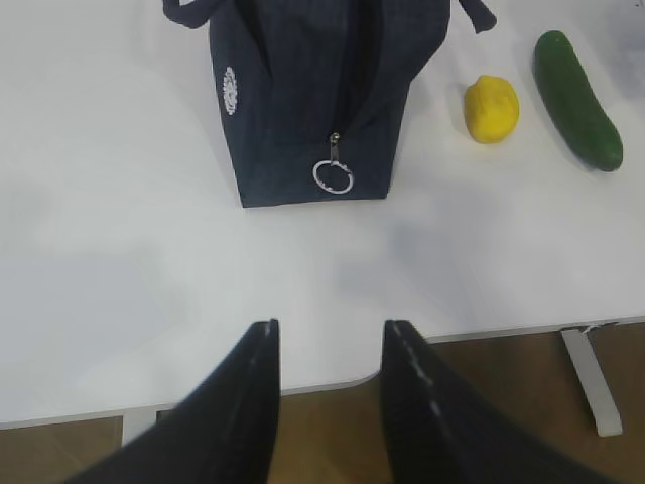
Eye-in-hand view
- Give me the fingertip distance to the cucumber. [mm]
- ~432 mm.
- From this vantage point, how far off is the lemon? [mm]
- ~449 mm.
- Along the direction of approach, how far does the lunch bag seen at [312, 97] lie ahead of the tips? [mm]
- ~221 mm.
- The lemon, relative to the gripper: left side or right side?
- Right.
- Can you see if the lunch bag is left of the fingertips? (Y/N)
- Y.
